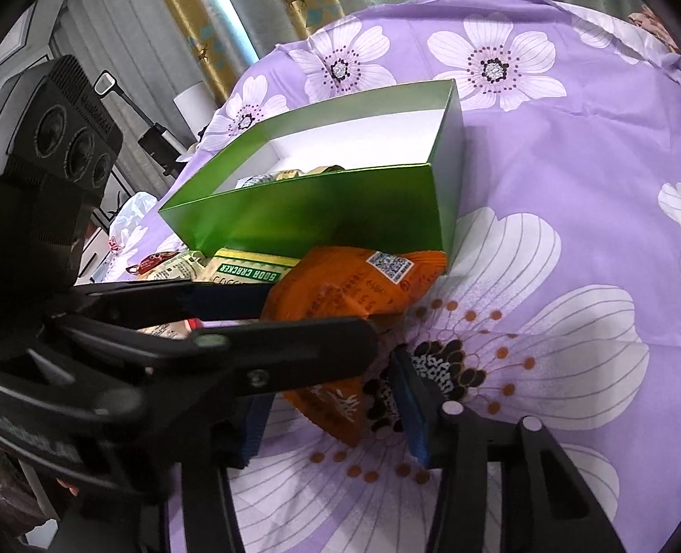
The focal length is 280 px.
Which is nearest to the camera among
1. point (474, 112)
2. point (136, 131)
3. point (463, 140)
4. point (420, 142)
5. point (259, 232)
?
point (259, 232)

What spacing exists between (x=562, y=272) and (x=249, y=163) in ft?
1.18

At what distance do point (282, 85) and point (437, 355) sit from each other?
0.65m

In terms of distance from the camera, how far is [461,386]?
4.23 inches

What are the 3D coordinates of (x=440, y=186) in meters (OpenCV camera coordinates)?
(0.048, -0.043, 0.122)

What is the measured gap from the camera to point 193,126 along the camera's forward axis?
0.99 metres

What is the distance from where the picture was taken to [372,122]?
28.4 centimetres

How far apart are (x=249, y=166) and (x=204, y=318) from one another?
0.28 metres

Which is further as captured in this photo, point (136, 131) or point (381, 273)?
point (136, 131)

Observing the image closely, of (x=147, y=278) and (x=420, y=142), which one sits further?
(x=420, y=142)

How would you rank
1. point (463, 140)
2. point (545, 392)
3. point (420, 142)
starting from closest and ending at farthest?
point (545, 392) < point (463, 140) < point (420, 142)

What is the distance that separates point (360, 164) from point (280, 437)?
264mm

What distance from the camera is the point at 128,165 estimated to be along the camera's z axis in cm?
164.5

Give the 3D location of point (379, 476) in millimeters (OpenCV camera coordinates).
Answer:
(16, 82, 92)

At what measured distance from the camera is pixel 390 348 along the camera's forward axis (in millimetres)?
133

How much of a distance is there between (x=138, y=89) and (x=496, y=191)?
75.48 inches

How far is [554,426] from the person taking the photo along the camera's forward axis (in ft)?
0.25

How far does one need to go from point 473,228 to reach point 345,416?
5.45 inches

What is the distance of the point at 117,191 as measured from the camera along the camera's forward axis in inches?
69.30

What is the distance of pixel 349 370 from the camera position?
0.07 m

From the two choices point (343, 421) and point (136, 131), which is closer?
point (343, 421)

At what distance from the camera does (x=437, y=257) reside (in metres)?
0.12

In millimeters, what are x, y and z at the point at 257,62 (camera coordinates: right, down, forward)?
(-220, -576, 555)
